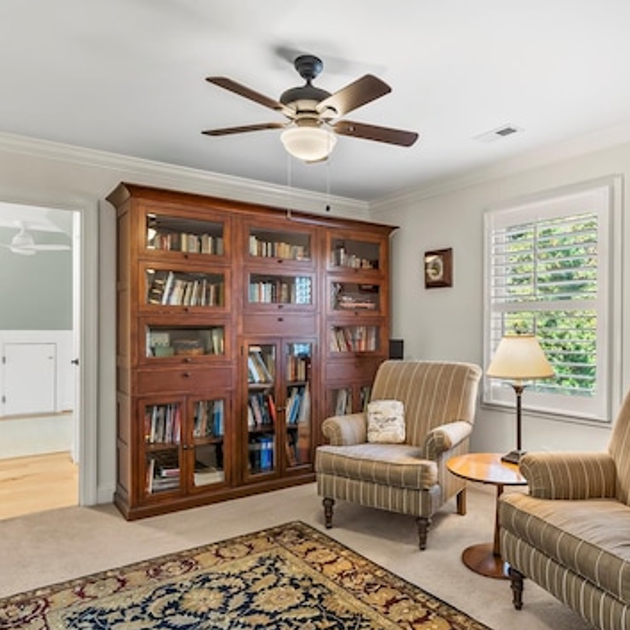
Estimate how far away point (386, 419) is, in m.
3.652
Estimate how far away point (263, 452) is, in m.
4.070
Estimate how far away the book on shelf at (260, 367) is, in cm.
405.1
